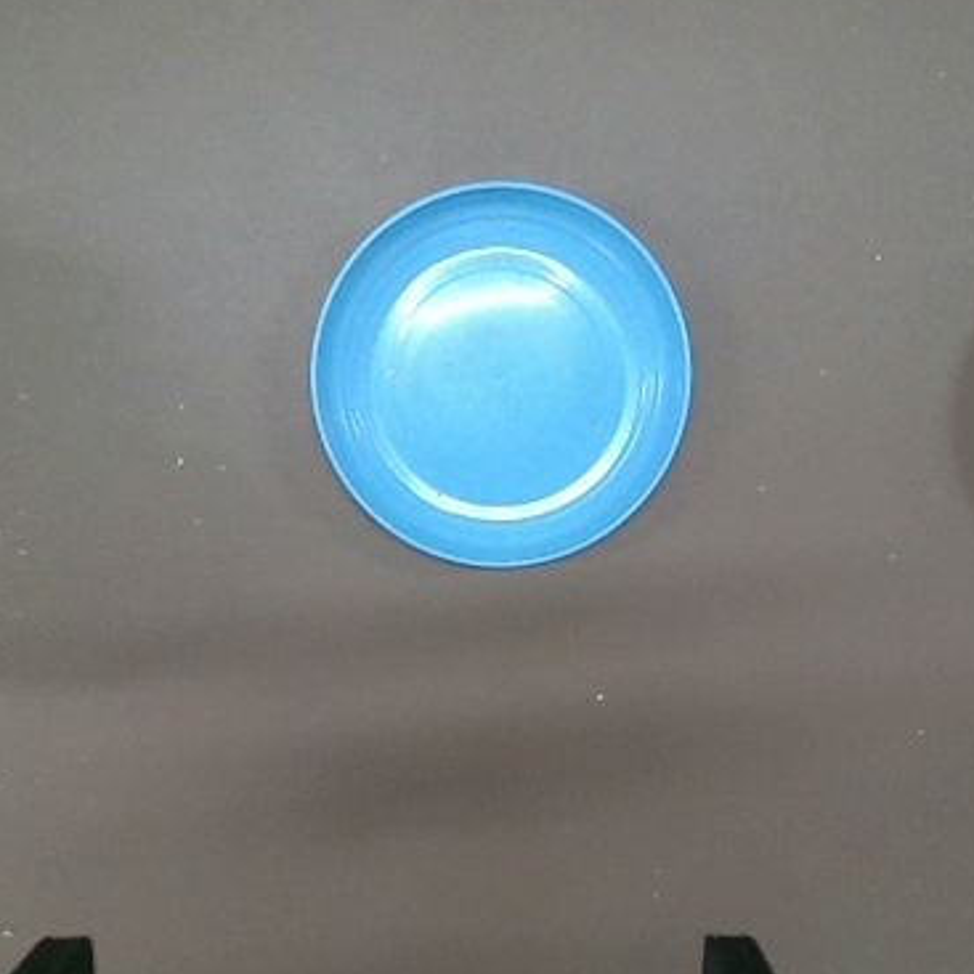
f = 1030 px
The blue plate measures 198 millimeters across.
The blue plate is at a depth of 551 millimeters.
